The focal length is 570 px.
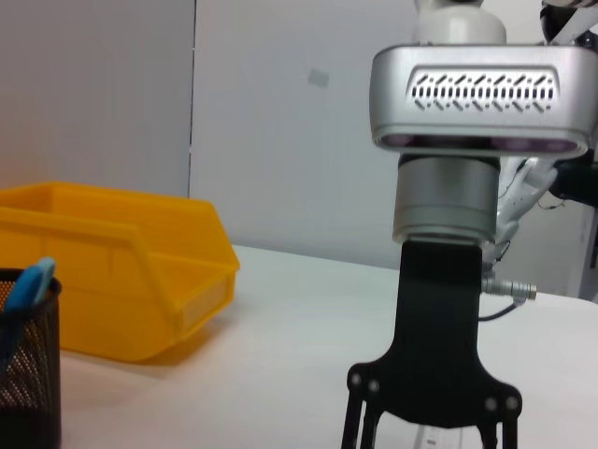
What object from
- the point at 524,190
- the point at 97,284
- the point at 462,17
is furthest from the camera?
the point at 524,190

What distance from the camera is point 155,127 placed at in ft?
2.616

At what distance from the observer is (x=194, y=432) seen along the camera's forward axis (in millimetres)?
391

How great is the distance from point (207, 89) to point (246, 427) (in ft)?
1.970

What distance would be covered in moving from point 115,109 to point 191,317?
0.343 meters

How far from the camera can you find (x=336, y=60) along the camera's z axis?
82.4 centimetres

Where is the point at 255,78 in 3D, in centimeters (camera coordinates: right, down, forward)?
(-5.6, -22.4, 85.7)

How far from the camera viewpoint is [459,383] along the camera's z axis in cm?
26.5

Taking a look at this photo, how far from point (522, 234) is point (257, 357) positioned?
205.5cm

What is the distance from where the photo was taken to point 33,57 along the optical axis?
0.559m

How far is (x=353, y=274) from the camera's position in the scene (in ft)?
2.553

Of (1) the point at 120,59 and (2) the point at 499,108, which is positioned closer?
(2) the point at 499,108

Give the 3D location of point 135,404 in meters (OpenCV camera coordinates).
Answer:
(-0.115, 0.130, 0.420)

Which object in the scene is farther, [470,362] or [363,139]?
[363,139]

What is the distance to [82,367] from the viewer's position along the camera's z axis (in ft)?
1.540

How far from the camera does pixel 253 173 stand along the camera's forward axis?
881 mm

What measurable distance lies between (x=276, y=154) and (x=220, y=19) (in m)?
0.217

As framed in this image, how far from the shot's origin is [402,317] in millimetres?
272

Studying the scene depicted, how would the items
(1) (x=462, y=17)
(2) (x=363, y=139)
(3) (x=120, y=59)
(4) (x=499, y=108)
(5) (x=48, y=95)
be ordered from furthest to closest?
(2) (x=363, y=139)
(3) (x=120, y=59)
(5) (x=48, y=95)
(1) (x=462, y=17)
(4) (x=499, y=108)

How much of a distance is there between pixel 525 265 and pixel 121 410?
219.3cm

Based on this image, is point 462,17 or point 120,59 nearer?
point 462,17

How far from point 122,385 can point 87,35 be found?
39.6 cm

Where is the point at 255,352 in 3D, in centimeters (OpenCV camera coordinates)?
(-3.4, 11.4, 52.0)
